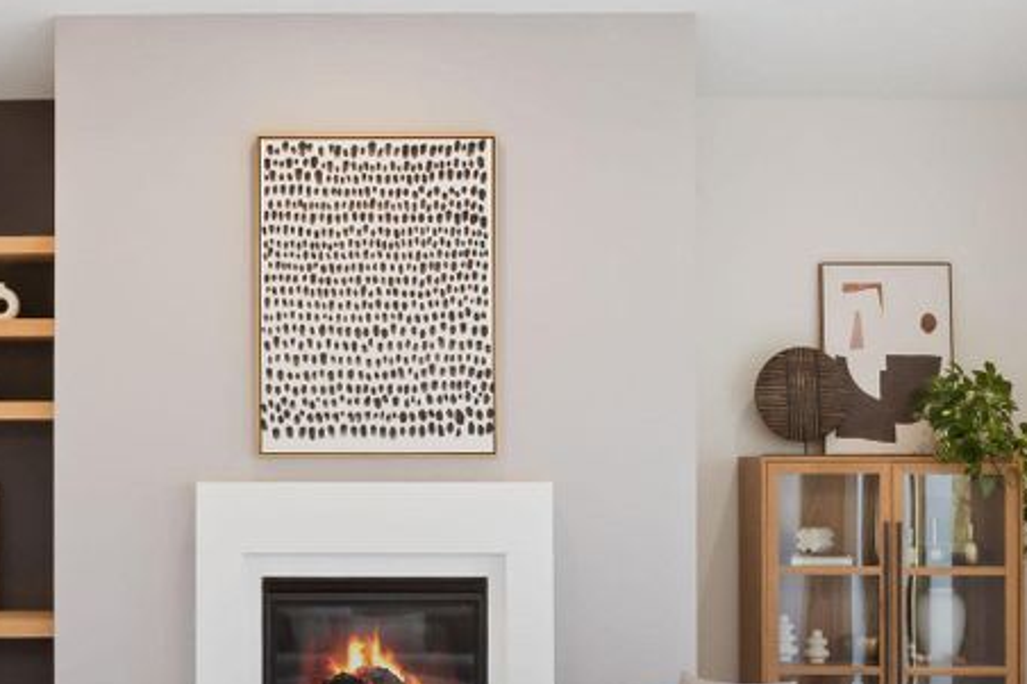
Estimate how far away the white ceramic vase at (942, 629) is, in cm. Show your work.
Edges: (942, 583), (942, 666)
Real size ≈ 32.2 cm
Size in pixels = 666 - 583 = 83 px
Focal length ≈ 1530 px
Distance from the camera = focal length · real size / size in pixels = 1530 · 32.2 / 83 = 593.6 cm
